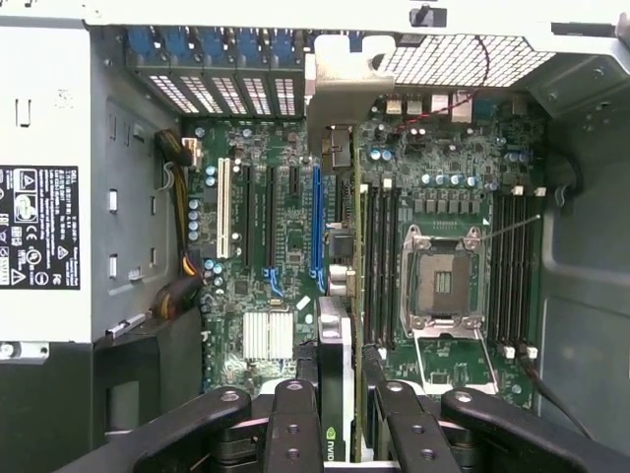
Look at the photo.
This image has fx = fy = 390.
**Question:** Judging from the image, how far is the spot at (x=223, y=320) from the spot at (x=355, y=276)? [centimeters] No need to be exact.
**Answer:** 23 centimeters

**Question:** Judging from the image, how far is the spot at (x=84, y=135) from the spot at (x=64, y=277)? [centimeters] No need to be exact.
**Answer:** 7 centimeters

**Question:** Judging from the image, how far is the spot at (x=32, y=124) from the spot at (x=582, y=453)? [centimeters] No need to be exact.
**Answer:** 25 centimeters

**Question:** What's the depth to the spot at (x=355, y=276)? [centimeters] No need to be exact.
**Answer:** 15 centimeters

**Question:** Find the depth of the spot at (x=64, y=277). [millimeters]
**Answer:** 201 millimeters

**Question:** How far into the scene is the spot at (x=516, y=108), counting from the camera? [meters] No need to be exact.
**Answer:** 0.32 meters

